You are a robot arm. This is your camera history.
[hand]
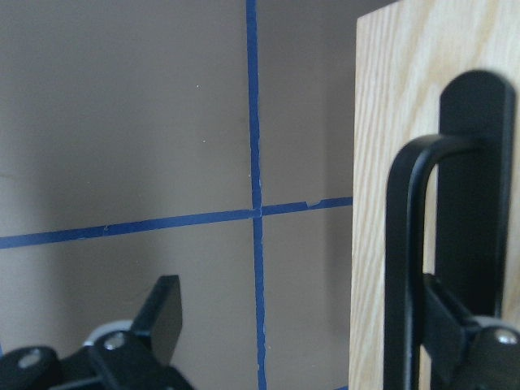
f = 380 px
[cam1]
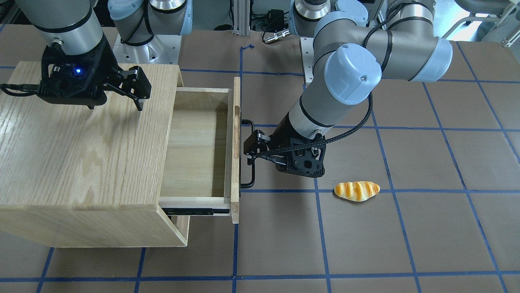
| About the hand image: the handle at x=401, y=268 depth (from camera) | 13.1 cm |
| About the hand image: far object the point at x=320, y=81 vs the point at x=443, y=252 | the point at x=320, y=81 |
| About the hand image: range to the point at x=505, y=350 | 9.5 cm |
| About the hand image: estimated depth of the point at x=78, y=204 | 32.0 cm |
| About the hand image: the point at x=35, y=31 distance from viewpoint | 28.5 cm |
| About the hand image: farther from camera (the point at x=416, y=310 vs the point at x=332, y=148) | the point at x=332, y=148 |
